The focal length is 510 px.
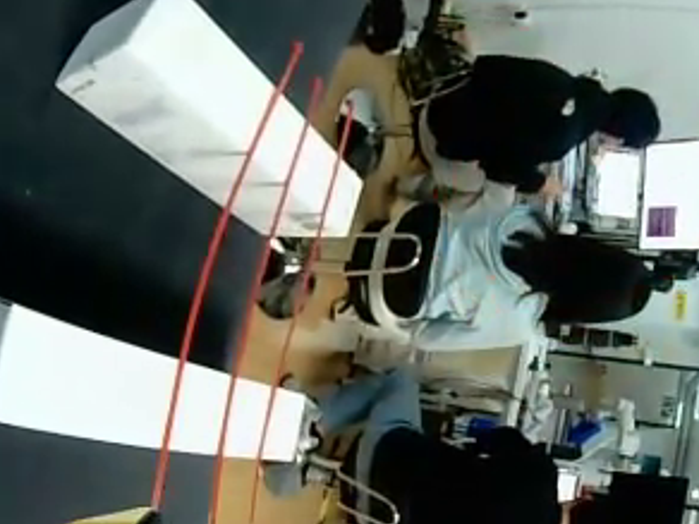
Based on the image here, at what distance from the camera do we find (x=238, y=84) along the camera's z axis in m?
0.347

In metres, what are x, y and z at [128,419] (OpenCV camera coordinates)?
(-0.142, 0.093, 0.284)

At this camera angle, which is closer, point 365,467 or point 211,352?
point 211,352

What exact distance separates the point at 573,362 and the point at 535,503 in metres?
4.884

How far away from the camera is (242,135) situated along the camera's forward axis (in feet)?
1.174

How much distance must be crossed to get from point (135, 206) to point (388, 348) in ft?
6.628

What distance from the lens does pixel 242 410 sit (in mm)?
373

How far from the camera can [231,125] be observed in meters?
0.346

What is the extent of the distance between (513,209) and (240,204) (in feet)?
2.917

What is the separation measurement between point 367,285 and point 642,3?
2.192 m

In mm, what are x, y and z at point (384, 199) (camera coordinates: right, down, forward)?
(155, -286, 2312)

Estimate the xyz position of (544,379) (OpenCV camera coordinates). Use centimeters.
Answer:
(74.4, 45.1, 180.1)

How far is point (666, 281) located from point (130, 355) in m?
3.353

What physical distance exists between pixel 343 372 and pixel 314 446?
0.485m

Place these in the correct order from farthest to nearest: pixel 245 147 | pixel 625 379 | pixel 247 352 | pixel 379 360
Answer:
1. pixel 625 379
2. pixel 379 360
3. pixel 247 352
4. pixel 245 147

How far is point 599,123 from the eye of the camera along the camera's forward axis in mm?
1431

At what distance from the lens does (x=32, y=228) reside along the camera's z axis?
0.323m

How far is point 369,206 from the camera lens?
221.1 cm

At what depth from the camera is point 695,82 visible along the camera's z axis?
8.114 feet

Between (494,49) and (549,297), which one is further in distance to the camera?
(494,49)

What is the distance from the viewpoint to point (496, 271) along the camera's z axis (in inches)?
45.83

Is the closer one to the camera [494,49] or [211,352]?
[211,352]

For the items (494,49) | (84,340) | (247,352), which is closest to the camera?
(84,340)
